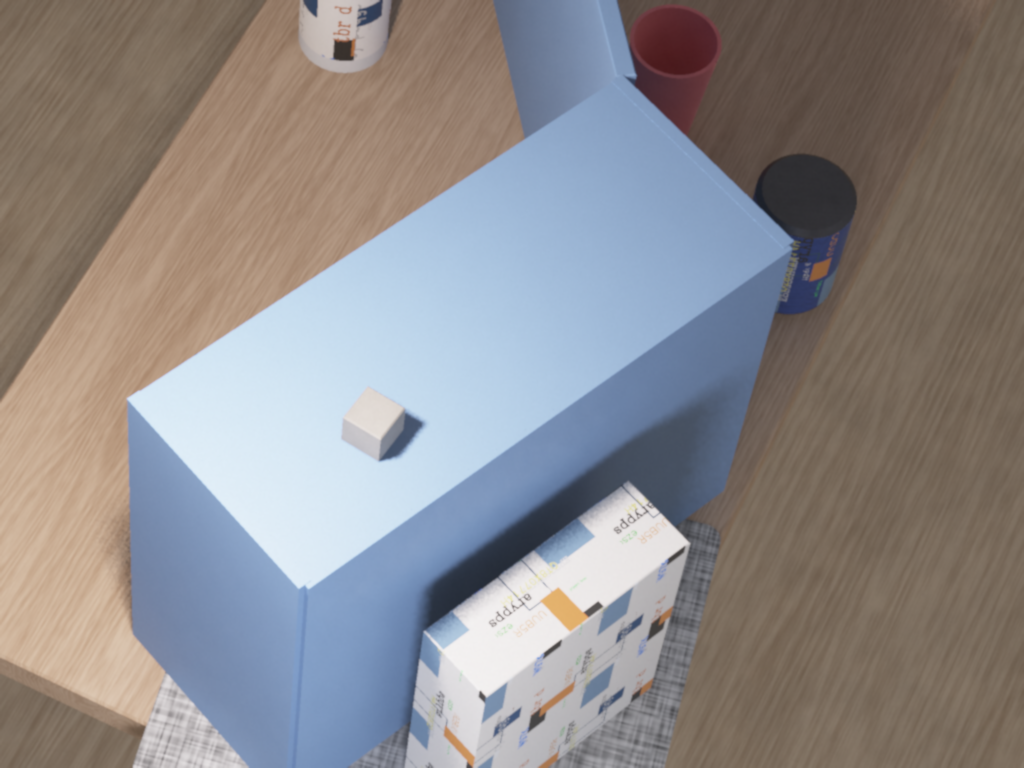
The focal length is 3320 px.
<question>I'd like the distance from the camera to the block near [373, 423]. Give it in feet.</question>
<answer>around 6.6ft</answer>
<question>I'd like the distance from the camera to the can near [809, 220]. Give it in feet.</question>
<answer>around 7.8ft</answer>
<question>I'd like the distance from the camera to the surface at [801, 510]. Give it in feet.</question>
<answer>around 11.4ft</answer>
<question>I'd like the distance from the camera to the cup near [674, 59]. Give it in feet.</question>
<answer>around 8.3ft</answer>
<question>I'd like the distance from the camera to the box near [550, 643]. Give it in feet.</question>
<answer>around 6.8ft</answer>
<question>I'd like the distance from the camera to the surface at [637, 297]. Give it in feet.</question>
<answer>around 6.9ft</answer>
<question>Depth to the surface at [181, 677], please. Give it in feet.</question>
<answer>around 7.4ft</answer>
